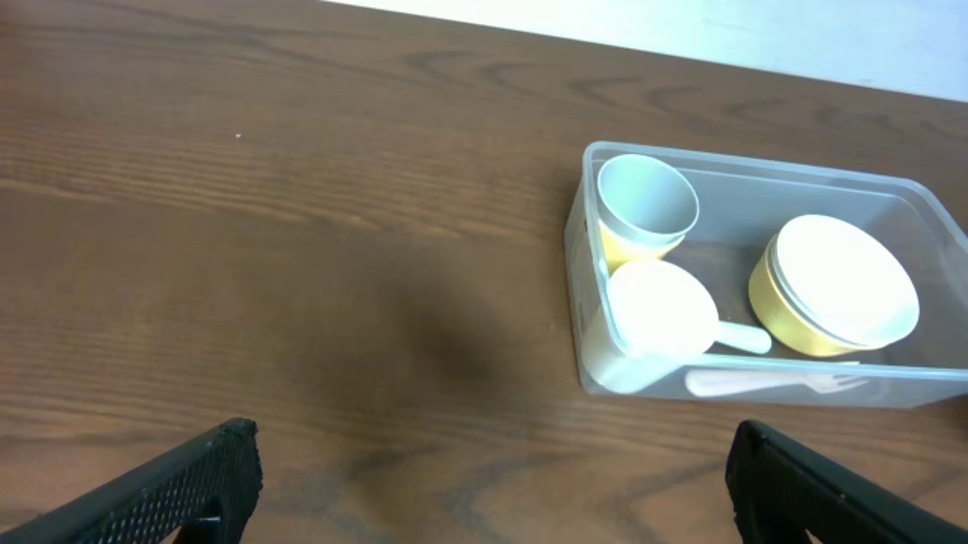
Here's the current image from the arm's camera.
Is the yellow bowl located at <794, 331> beyond where the jaws end up after a 7 inches advance along their pointing direction? Format: JSON
Answer:
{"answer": true}
